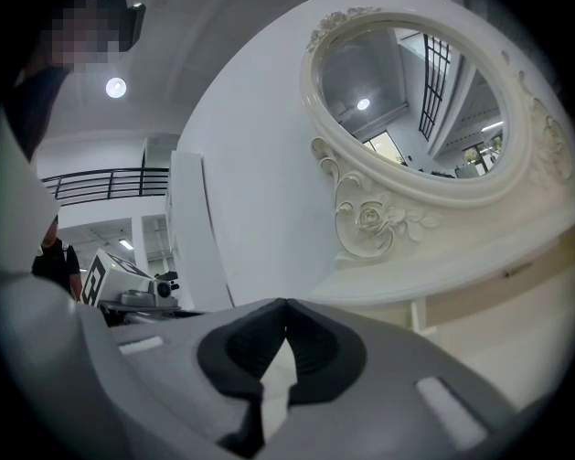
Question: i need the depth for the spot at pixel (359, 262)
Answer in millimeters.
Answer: approximately 280 mm

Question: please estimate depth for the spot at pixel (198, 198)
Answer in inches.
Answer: approximately 35.2 in

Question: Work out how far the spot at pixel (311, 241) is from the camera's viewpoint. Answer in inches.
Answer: approximately 16.0 in

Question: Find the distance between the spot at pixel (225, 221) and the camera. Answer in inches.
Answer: approximately 30.2 in

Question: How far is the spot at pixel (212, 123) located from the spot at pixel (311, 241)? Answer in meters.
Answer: approximately 1.193 m

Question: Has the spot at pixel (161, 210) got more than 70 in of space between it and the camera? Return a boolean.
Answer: true

